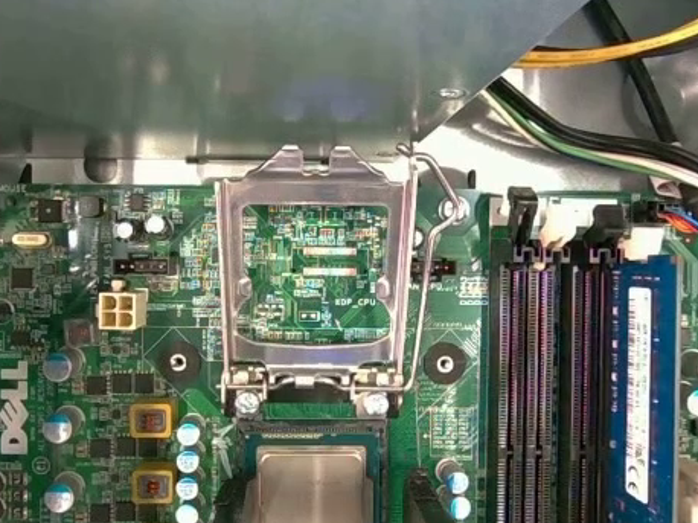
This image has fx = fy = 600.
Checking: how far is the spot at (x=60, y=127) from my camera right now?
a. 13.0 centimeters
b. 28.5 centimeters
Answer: a.
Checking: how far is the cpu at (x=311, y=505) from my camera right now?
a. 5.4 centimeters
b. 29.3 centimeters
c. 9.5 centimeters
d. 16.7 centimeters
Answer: d.
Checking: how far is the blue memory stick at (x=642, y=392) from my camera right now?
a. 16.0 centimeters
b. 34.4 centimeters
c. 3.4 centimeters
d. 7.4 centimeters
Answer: a.
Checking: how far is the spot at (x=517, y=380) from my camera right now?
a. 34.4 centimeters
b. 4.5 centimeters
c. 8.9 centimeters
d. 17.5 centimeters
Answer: d.
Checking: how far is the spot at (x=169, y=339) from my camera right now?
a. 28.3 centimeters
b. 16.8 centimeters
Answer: b.
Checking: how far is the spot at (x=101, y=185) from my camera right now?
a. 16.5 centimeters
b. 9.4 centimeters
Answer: a.
